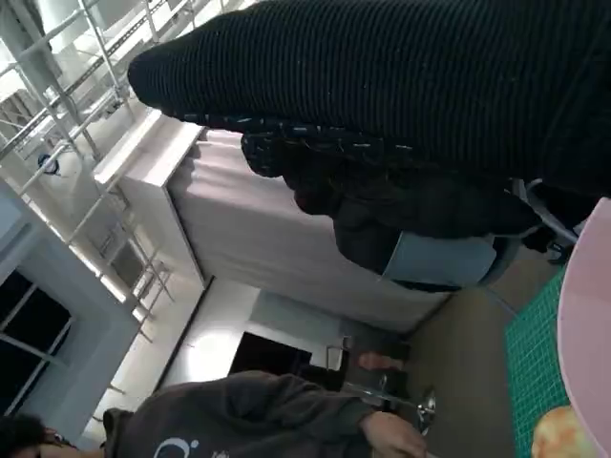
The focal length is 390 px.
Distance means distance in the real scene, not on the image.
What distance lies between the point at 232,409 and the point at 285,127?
864mm

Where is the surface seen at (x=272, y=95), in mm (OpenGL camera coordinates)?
(-6, 24, -69)

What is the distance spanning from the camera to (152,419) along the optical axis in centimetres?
78.1

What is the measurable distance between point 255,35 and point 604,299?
299mm

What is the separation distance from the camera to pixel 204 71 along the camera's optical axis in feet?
0.24

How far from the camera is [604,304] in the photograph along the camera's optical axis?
0.26 m

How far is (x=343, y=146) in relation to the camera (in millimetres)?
71

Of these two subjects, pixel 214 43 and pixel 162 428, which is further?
pixel 162 428

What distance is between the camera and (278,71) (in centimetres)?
6.7

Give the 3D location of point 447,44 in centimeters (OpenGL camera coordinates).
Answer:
(2.1, 2.7, -5.7)

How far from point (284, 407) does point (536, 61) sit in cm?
88.1

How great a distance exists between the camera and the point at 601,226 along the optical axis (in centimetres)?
25.7

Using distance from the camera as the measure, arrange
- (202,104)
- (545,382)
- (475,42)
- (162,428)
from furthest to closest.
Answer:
(162,428) > (545,382) > (202,104) > (475,42)

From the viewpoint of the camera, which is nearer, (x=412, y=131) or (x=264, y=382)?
(x=412, y=131)

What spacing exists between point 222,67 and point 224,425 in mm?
851

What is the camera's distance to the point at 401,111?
6.2cm

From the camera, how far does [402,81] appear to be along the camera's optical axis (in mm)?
60

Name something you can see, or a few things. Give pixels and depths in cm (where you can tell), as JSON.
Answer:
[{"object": "bread", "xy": [563, 434]}, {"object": "seated person", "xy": [259, 420], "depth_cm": 82.0}]
